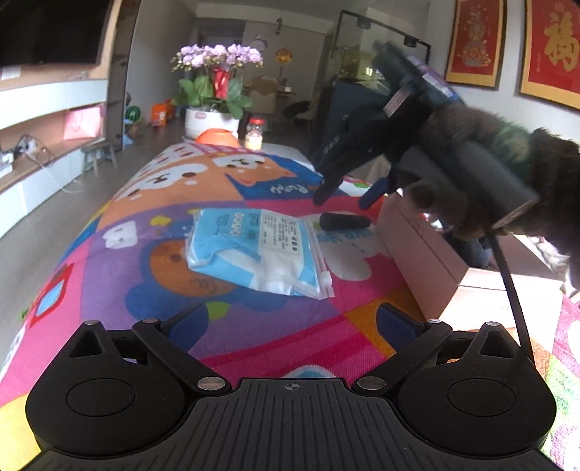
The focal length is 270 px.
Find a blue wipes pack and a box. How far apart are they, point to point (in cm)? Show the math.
Blue wipes pack: pixel (256, 249), depth ≈ 19.8 cm
Box: pixel (464, 296), depth ≈ 18.5 cm
Gap across the image ≈ 17.1 cm
Depth gap = 19.8 - 18.5 = 1.3 cm
Total distance = √(gap across the image² + depth gap²) = √(17.1² + 1.3²) = 17.1 cm
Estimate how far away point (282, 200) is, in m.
0.37
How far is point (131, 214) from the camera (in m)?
0.26
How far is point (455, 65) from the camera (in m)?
1.67
